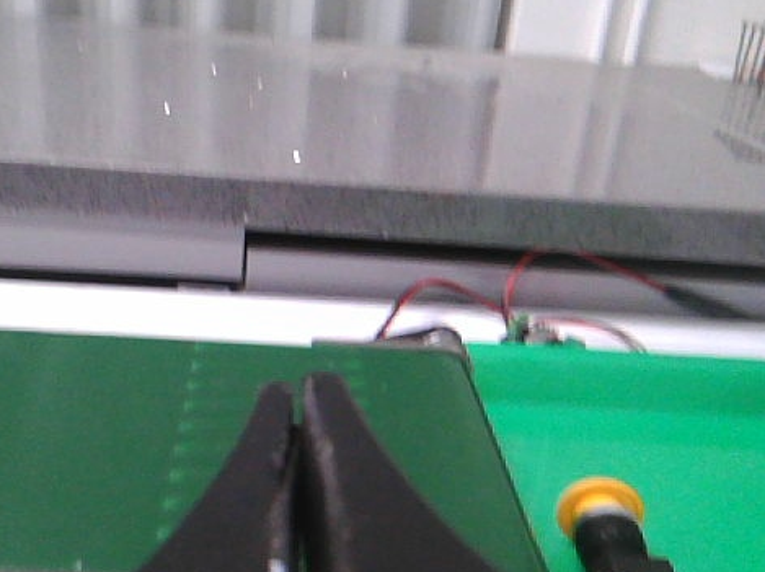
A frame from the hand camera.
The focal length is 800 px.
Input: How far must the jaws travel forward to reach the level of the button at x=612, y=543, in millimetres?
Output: roughly 176 millimetres
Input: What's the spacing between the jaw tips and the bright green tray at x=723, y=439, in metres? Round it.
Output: roughly 0.43 metres
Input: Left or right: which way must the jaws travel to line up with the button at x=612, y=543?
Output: right
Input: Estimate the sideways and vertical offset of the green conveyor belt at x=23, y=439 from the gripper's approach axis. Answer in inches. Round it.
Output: left: 4 inches / down: 5 inches
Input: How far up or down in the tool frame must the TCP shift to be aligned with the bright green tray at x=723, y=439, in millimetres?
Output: down: 205 millimetres
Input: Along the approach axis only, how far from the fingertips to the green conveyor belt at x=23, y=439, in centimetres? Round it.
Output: roughly 17 centimetres
